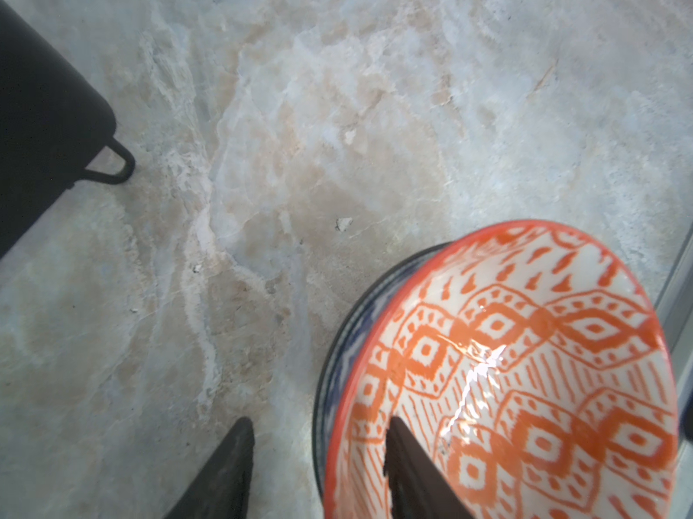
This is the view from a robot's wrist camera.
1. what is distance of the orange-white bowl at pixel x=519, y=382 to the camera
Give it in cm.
12.8 cm
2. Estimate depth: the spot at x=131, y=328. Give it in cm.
12.6 cm
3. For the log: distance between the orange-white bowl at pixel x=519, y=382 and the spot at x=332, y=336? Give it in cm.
8.2 cm
